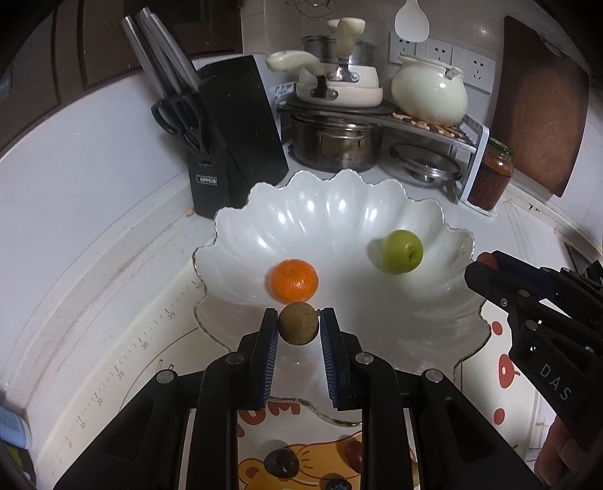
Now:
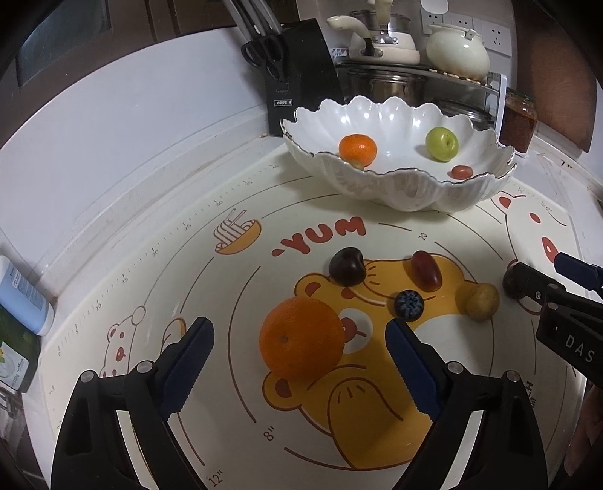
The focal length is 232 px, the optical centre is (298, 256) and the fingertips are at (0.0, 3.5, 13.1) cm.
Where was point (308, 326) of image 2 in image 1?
out of view
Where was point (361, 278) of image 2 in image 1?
[293, 474]
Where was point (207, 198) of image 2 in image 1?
[133, 332]
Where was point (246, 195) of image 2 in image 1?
[170, 337]
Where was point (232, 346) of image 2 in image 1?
out of view
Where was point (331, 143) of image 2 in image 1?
[265, 254]
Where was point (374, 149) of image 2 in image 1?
[315, 284]
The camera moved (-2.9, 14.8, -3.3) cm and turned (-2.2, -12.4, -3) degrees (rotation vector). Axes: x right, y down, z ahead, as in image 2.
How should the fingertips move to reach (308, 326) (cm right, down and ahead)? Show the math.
Same point in image 1: out of view, so can't triangulate
Estimated depth: about 11.2 cm
Right of the camera = (x - centre x) * depth / focal length = (308 - 298) * 11.2 / 232 = 0.5 cm
Down from the camera = (y - centre y) * depth / focal length = (326 - 256) * 11.2 / 232 = 3.4 cm
From the fingertips = (right, down, depth) - fingertips = (0.5, 3.4, 11.2) - (0.0, 3.5, 13.1) = (0.5, -0.1, -1.9) cm
Is that point where the fingertips would close? yes
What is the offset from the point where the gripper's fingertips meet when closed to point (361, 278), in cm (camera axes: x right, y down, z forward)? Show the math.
Same point in image 1: (293, 474)
Lens distortion: too large to triangulate
Estimated depth: about 15.8 cm
Right of the camera = (x - centre x) * depth / focal length = (361 - 298) * 15.8 / 232 = 4.3 cm
Down from the camera = (y - centre y) * depth / focal length = (278 - 256) * 15.8 / 232 = 1.5 cm
From the fingertips = (right, down, depth) - fingertips = (4.3, 1.5, 15.8) - (0.0, 3.5, 13.1) = (4.3, -2.0, 2.7) cm
Is that point where the fingertips would close? no
